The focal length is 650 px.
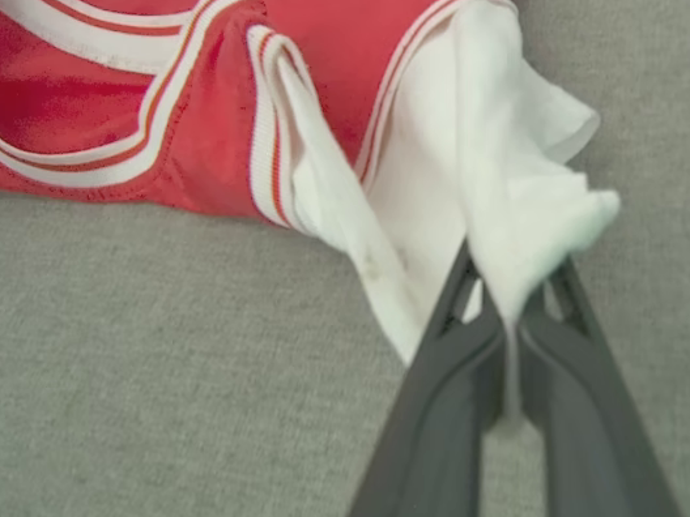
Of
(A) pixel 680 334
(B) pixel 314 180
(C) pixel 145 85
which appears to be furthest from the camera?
(C) pixel 145 85

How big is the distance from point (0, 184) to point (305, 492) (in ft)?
0.658

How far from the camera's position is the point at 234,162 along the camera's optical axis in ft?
0.681

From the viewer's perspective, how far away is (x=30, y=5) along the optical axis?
277mm

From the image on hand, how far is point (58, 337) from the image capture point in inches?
9.82

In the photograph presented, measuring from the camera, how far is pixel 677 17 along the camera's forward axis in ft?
0.674

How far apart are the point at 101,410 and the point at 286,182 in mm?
97

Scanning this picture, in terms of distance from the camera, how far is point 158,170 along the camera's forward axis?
250mm

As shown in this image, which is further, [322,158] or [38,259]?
[38,259]

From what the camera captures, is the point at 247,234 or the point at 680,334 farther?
the point at 247,234

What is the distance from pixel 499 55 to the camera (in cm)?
13.3

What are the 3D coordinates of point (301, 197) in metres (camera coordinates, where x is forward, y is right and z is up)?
(0.181, -0.011, 0.017)

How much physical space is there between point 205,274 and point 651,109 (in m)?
0.159

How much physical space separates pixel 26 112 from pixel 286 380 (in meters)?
0.175

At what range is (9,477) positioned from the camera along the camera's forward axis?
230 millimetres

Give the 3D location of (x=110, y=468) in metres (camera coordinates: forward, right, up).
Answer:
(0.212, -0.067, -0.061)

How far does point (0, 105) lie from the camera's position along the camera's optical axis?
290mm

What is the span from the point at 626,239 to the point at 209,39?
0.475ft

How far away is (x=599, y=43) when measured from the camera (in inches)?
8.41

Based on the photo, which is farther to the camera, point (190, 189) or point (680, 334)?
point (190, 189)

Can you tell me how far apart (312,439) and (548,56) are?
15.1 centimetres

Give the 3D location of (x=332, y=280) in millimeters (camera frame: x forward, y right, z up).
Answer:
(207, -3, -6)

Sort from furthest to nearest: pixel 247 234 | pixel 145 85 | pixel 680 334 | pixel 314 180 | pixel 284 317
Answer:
pixel 145 85
pixel 247 234
pixel 284 317
pixel 314 180
pixel 680 334
